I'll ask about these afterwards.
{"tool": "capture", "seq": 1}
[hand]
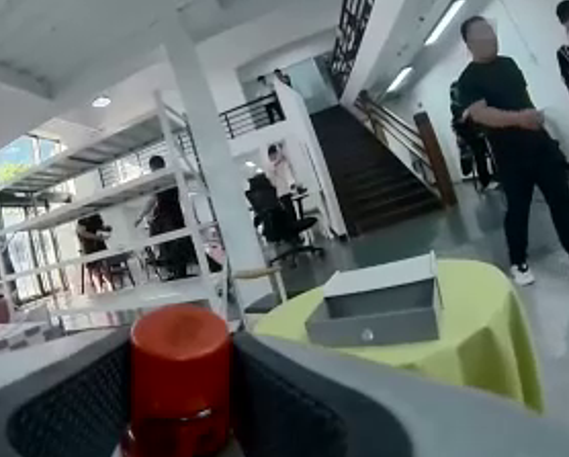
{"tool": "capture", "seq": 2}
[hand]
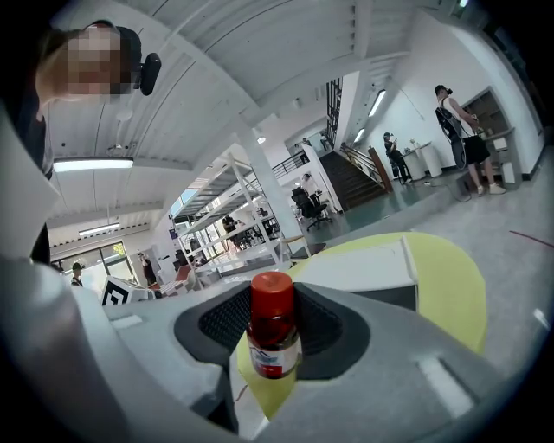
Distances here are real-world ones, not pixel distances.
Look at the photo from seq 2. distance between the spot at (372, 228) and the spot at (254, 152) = 2.13 m
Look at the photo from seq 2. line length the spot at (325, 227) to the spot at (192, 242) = 5.78 m
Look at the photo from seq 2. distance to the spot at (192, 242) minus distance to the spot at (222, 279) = 2.88 m
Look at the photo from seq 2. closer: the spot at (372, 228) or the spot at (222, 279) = The spot at (372, 228)
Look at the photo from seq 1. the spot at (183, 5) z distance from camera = 2.08 m
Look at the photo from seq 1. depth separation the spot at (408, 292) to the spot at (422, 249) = 2.04 m
